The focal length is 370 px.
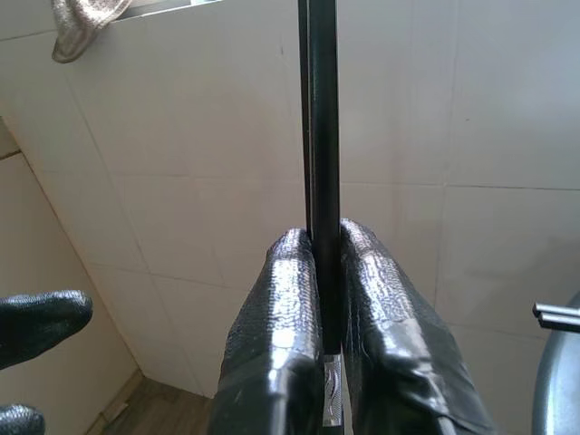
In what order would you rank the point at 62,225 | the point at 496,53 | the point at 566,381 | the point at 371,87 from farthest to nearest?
the point at 62,225
the point at 371,87
the point at 496,53
the point at 566,381

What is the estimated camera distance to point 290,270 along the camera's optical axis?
73 mm

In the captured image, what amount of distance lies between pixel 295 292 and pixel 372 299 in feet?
0.04

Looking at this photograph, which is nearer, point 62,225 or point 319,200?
point 319,200

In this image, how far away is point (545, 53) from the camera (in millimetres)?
342

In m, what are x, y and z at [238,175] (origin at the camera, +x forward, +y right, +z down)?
(0.556, -0.077, -0.060)

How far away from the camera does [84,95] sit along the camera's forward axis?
0.59 metres

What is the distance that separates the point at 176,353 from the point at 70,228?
0.40 metres

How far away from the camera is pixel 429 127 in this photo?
416 mm

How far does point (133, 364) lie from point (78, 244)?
39.5 cm

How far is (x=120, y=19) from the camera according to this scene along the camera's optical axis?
506mm

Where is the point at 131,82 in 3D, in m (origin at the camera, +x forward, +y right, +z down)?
(0.538, -0.233, -0.197)

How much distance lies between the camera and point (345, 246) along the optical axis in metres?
0.09

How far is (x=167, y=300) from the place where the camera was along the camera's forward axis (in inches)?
32.68

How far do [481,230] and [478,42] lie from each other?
0.728ft

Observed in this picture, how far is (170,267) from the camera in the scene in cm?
76.5

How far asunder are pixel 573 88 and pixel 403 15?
177mm

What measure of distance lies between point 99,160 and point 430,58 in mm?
582

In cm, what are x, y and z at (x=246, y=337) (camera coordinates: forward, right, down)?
(6.0, -0.7, 2.0)

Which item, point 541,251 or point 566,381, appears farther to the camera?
point 541,251

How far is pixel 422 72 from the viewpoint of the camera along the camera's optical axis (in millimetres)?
389

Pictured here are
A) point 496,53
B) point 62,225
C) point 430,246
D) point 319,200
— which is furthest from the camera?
point 62,225

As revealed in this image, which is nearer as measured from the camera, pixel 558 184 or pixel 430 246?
pixel 558 184
